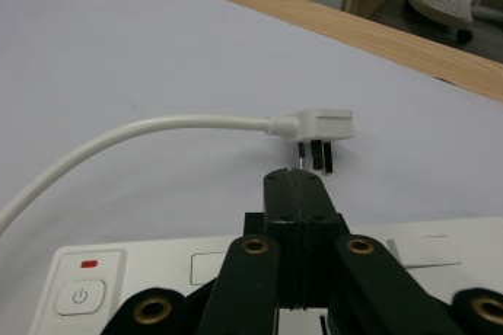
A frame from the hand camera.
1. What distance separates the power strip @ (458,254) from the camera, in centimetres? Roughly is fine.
14 centimetres.
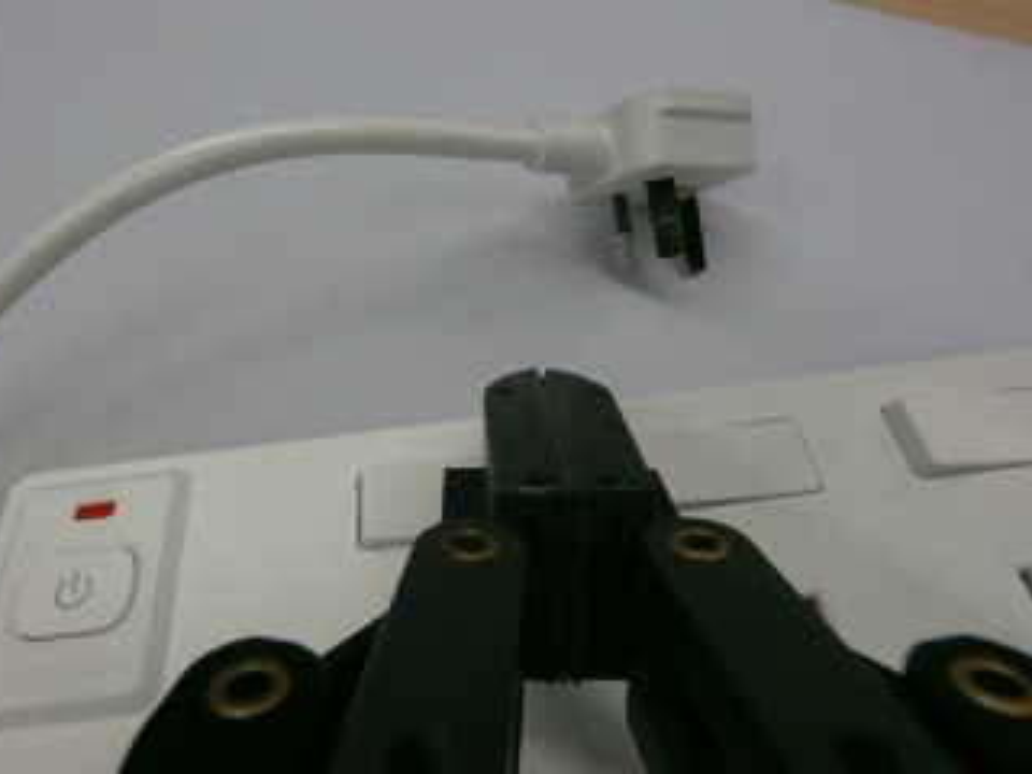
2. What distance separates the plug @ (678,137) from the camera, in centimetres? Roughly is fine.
15 centimetres.
